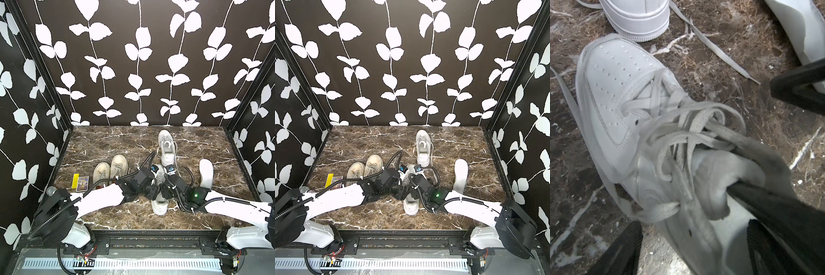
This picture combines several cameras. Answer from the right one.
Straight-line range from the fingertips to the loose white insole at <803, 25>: twenty-nine centimetres.
